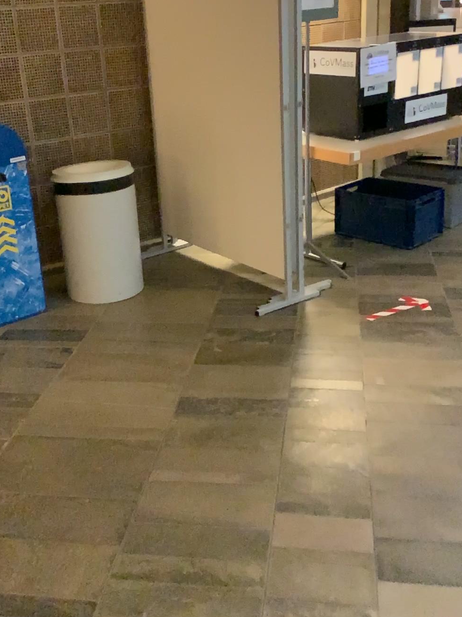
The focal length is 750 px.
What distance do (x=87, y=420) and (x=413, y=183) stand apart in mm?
2913

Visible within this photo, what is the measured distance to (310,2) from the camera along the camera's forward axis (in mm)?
3932

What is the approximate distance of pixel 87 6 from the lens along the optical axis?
4.26 metres

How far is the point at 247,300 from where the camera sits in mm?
4066

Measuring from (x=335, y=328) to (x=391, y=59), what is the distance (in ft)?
5.66

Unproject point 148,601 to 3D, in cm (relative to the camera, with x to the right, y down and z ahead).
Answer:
(-23, 81, 214)

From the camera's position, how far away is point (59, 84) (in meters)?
4.31

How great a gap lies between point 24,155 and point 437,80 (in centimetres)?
258

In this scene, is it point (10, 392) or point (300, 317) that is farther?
point (300, 317)

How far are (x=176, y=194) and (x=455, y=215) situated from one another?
1.85 meters

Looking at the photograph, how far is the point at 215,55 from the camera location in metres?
3.92

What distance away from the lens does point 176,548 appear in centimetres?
233

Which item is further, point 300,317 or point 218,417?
point 300,317

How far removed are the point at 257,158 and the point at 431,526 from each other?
2.14 metres

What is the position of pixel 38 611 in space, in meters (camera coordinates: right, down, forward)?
(-0.53, 0.83, 2.11)

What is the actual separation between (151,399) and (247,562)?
3.46ft

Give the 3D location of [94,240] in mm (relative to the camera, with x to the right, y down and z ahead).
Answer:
(-735, -369, 4022)

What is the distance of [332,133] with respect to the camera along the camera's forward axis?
4.42 meters

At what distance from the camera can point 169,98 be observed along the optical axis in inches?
173

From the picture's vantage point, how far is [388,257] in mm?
4564

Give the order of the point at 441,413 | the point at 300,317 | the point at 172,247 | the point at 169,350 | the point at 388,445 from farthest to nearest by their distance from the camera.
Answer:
the point at 172,247, the point at 300,317, the point at 169,350, the point at 441,413, the point at 388,445

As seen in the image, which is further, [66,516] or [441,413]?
[441,413]

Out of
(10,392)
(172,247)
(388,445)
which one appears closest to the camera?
(388,445)
